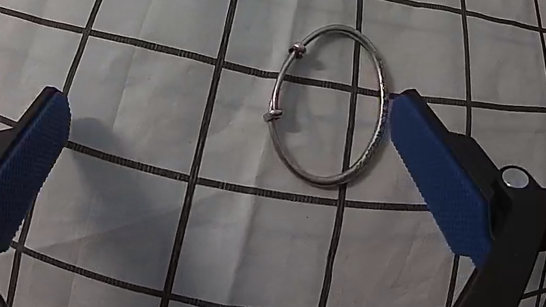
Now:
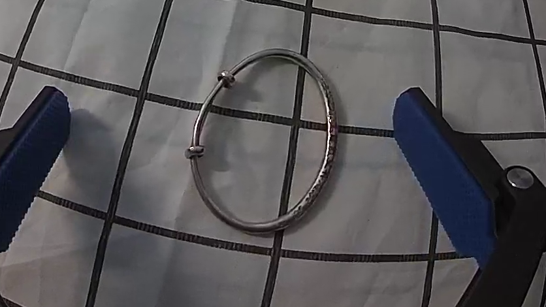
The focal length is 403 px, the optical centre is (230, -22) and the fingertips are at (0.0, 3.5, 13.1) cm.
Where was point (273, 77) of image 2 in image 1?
[333, 49]
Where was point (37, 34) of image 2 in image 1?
[108, 5]
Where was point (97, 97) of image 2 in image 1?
[175, 65]
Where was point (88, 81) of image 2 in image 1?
[168, 49]
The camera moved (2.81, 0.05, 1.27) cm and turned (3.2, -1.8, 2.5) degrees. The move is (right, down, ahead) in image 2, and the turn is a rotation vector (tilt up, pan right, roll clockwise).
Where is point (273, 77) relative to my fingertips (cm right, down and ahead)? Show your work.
In image 1: (333, 49)
Lens distortion: small
With the camera's turn undone = (333, 49) rotated by (-3.2, 1.8, -2.5) degrees = (351, 68)
Parallax in x = 351 − 273 = 78 px
Pixels from centre = 351 − 230 = 121 px
Depth = (focal length × move right − pixels from centre × move ahead) / parallax = (403 × 2.81 − 121 × 1.27) / 78 = (1132.43 − 153.67) / 78 = 978.76 / 78 = 12.5 cm
Right of the camera = (x − centre x) × depth / focal length = (273 − 230) × 12.5 / 403 = 1.3 cm
Down from the camera = (y − centre y) × depth / focal length = (77 − (-22)) × 12.5 / 403 = 3.1 cm
Offset = (right, down, depth) − fingertips = (1.3, 3.1, 12.5) − (0.0, 3.5, 13.1) = (1.3, -0.4, -0.6) cm
Between the fingers? yes
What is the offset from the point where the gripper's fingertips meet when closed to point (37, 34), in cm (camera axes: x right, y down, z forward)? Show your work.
In image 1: (108, 5)
Lens distortion: too large to triangulate
Depth ≈ 12.6 cm
Right of the camera ≈ -6.6 cm
Down from the camera ≈ 1.9 cm
Offset = (right, down, depth) − fingertips = (-6.6, 1.9, 12.6) − (0.0, 3.5, 13.1) = (-6.6, -1.6, -0.5) cm
Between the fingers? no
